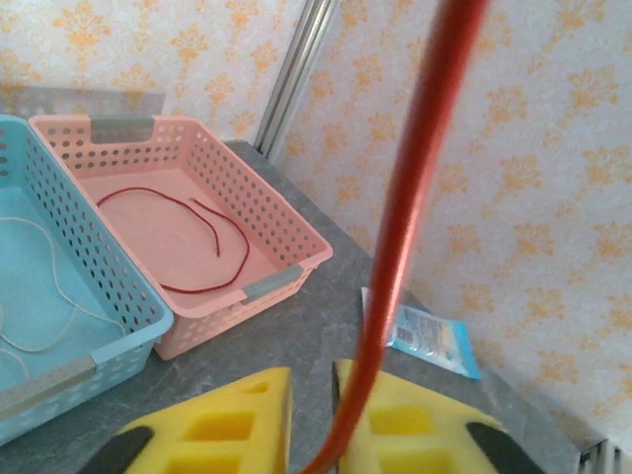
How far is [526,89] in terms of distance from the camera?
49.9 cm

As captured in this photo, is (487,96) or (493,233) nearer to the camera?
(487,96)

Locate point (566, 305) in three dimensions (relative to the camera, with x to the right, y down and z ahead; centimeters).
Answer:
(34.9, 9.3, 52.7)

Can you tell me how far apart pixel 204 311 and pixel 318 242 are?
18.4cm

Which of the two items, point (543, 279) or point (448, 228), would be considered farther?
point (448, 228)

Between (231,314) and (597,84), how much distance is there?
494mm

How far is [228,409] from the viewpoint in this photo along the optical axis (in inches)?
2.82

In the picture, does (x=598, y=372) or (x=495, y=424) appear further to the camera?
(x=598, y=372)

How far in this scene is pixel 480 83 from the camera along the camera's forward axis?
53.1 cm

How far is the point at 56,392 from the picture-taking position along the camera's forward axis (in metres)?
0.23

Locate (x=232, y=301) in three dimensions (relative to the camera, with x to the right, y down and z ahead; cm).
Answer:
(-6.6, 5.4, 32.8)

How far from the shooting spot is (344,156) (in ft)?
2.28

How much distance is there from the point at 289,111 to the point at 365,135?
0.546 feet

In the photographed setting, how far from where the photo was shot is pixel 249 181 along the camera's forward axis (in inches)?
20.00

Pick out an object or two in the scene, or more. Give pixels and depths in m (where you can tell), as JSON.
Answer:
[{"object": "blue-and-white packet", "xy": [425, 337], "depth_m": 0.513}, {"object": "loose red cable", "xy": [247, 253]}, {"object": "pink basket", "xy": [287, 232], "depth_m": 0.486}]

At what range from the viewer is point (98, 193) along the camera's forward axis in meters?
0.47

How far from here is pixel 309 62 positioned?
2.228ft

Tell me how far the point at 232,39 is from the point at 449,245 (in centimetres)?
46.0
